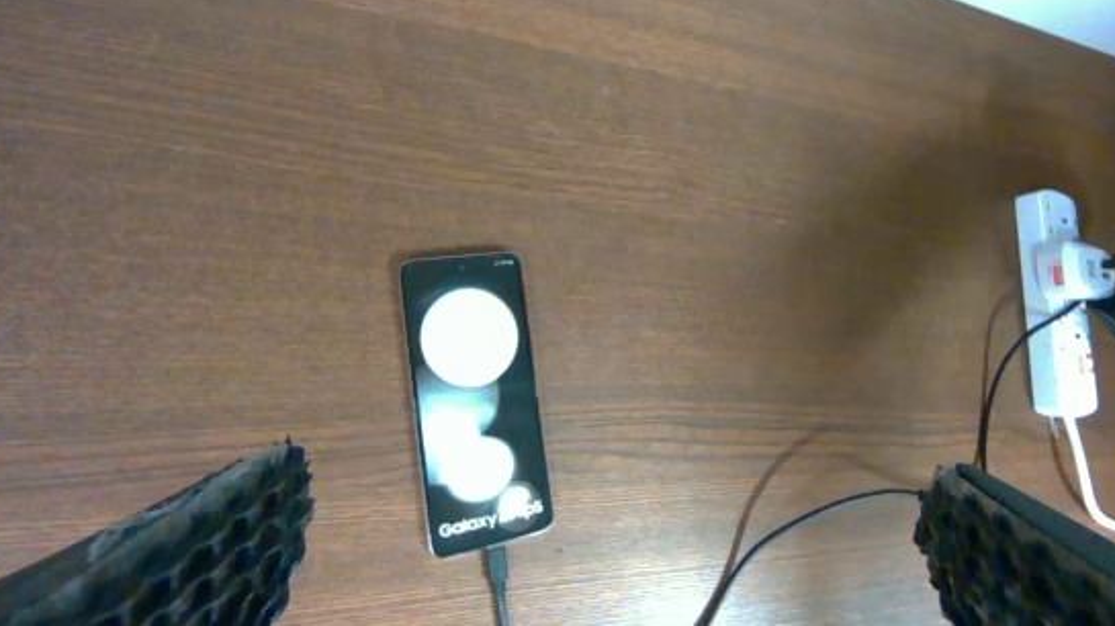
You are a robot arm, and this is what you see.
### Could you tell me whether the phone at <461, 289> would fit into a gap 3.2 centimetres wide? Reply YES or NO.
NO

